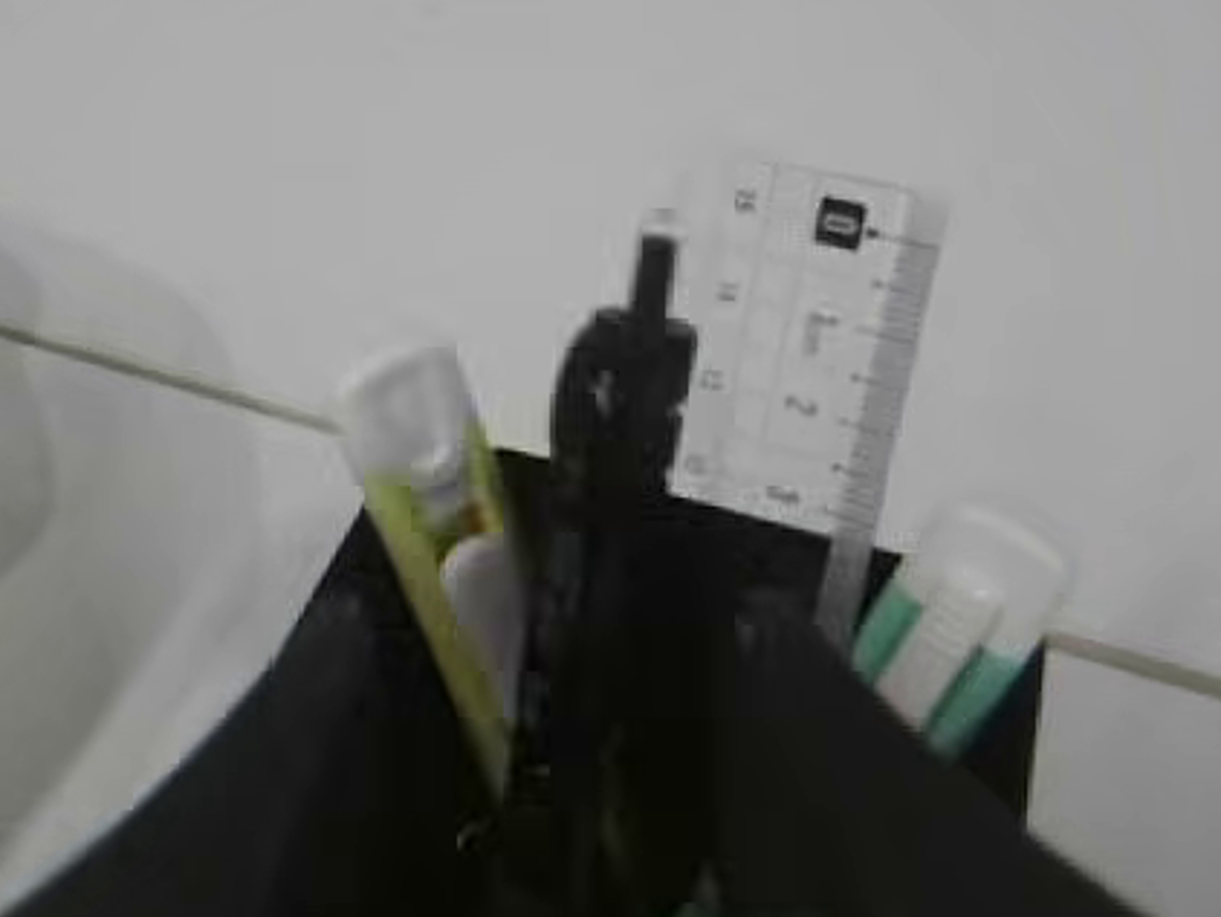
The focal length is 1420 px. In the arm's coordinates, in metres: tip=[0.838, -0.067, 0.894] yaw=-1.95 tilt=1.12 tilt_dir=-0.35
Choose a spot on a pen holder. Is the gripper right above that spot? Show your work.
Pen holder: at (490, 854)
Spot straight below the gripper: (558, 843)
Error right in the image ≈ -0.008 m
Error up in the image ≈ 0.001 m
Image right, in the arm's axes = (cos(yaw), sin(yaw)) = (cos(-1.95), sin(-1.95)) = (-0.370, -0.929)
Image up, in the arm's axes = (-sin(yaw), cos(yaw)) = (0.929, -0.370)
Move = error right × image right + error up × image up = -0.008 × (-0.370, -0.929) + 0.001 × (0.929, -0.370) = (0.004, 0.007) m
Target = tip + move = (0.838, -0.067) + (0.004, 0.007) = (0.842, -0.060) m
Distance to move = √(0.004² + 0.007²) = 0.008 m
Lined up (within 0.02 m)? 0.008 < 0.02, so yes
